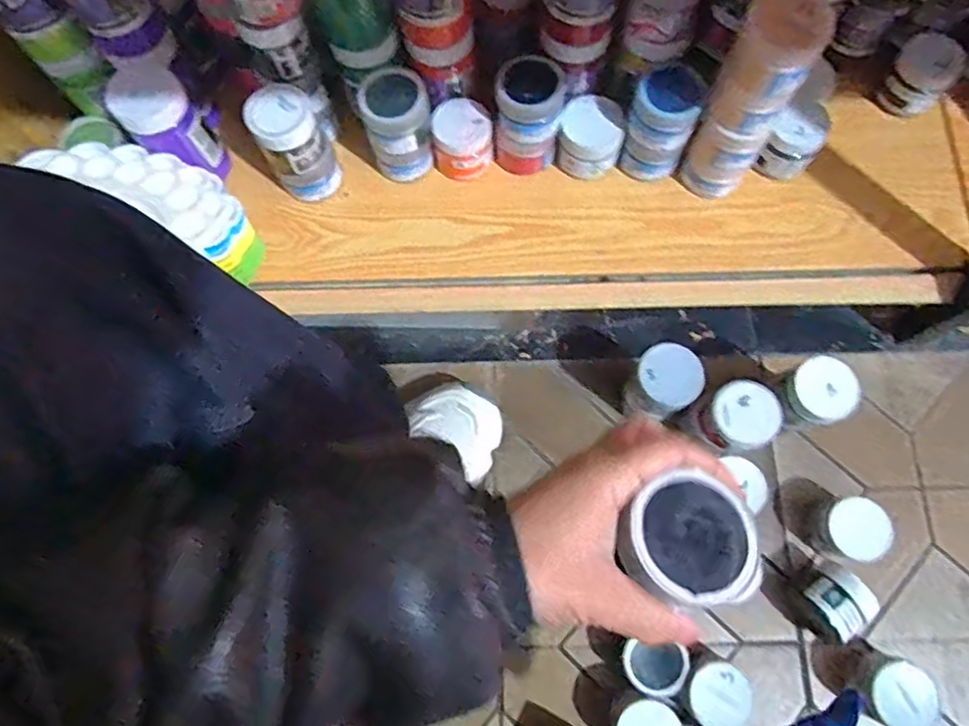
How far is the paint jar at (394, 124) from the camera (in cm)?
58.6
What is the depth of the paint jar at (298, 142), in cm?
58.4
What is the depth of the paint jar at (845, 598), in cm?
60.0
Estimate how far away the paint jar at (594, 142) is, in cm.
60.6
